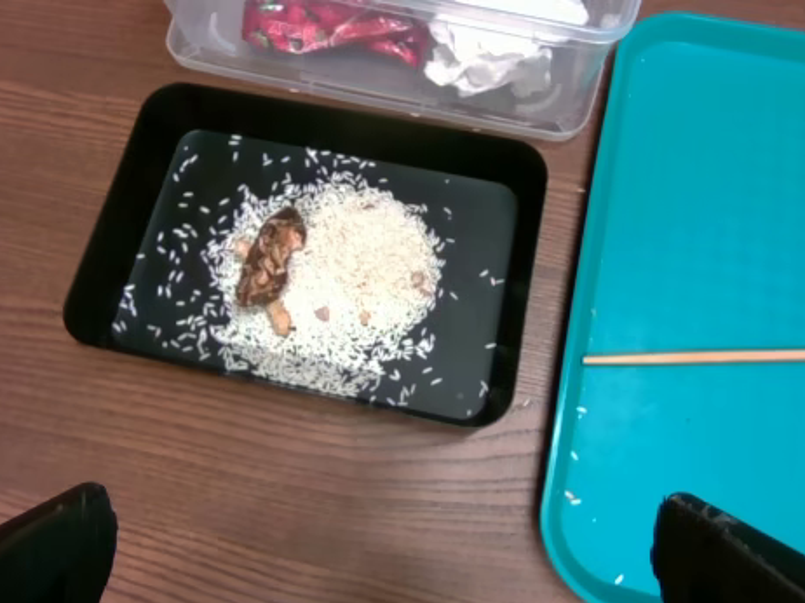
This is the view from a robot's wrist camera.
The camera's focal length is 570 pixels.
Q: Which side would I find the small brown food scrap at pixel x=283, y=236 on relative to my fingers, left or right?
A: left
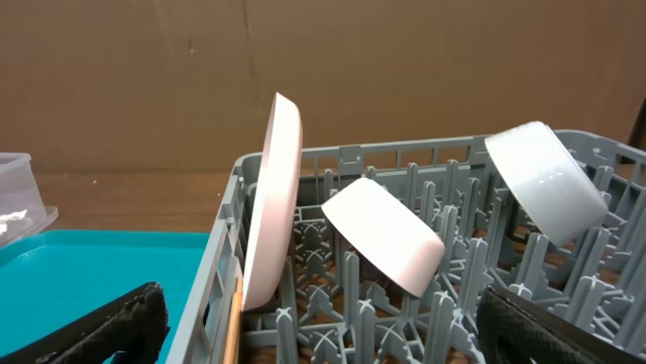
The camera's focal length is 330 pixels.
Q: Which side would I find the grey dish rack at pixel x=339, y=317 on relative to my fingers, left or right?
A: right
